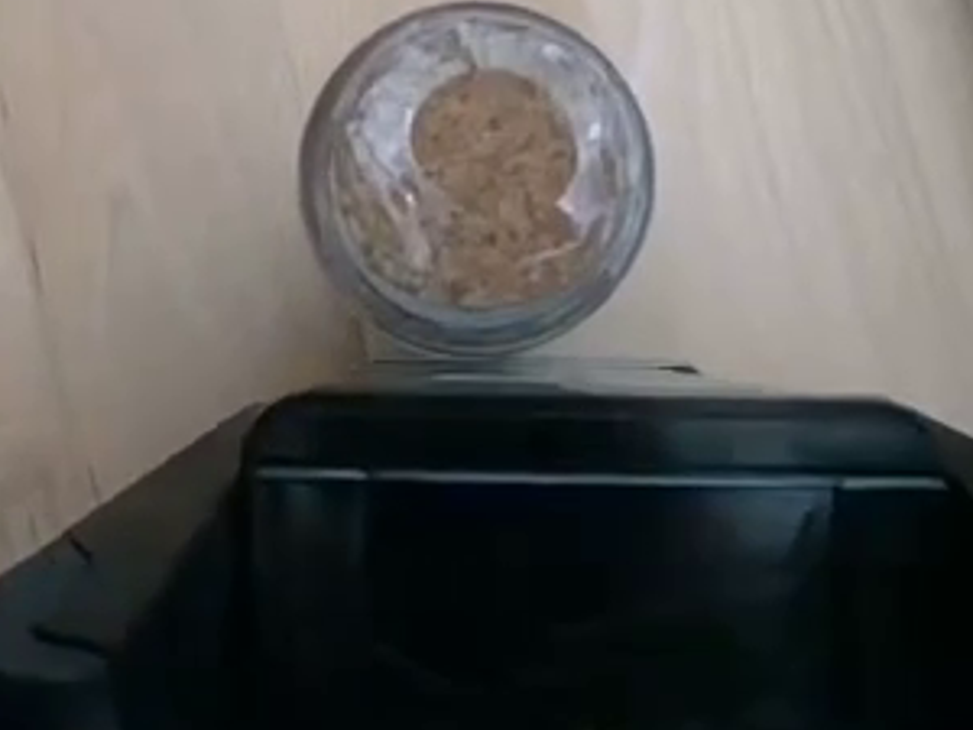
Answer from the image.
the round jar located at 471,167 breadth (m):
0.037
